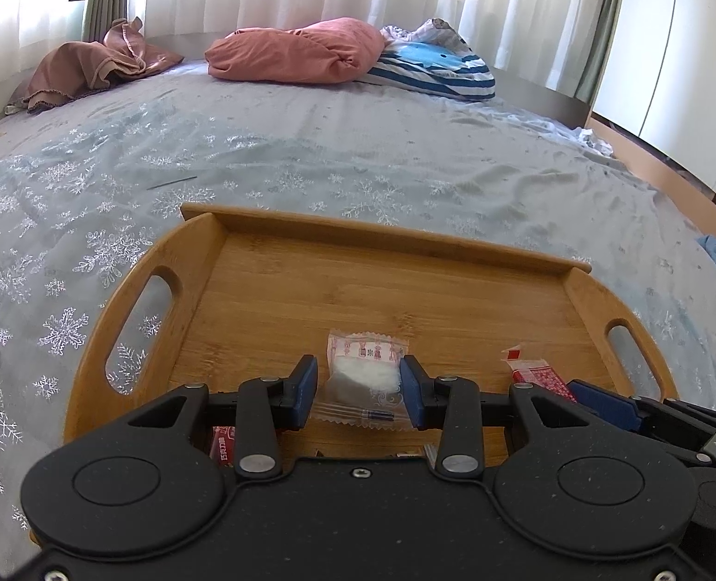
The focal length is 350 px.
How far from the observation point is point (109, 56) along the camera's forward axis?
65.5 cm

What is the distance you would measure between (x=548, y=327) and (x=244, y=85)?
0.854 m

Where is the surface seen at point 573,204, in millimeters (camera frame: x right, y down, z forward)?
(352, -139, 475)

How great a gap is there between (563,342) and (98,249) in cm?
36.8

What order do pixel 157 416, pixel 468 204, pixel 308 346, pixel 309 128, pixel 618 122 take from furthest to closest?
pixel 618 122 > pixel 309 128 > pixel 468 204 > pixel 308 346 > pixel 157 416

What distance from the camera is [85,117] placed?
48.5cm

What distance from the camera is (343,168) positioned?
0.380 meters

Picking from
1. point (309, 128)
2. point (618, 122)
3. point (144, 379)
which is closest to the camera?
point (144, 379)

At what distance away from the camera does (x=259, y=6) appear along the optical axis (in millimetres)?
1035

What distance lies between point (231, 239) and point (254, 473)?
21.8 cm

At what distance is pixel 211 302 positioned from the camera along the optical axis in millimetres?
202

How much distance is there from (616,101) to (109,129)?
1673 millimetres

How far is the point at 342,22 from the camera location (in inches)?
34.66

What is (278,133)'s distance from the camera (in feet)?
1.520

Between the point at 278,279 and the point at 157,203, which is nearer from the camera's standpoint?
the point at 278,279

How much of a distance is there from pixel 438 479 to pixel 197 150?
1.433 ft

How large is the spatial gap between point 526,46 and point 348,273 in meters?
1.610

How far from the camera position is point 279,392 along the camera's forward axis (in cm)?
10.0

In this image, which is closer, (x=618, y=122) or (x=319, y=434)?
(x=319, y=434)

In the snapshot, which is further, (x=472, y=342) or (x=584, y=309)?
(x=584, y=309)

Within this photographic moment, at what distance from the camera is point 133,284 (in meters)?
0.159

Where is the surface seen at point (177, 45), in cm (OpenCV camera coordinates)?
(-81.0, -107.8, 108.8)

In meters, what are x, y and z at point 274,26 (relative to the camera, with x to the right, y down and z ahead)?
(-0.354, -1.102, 1.104)
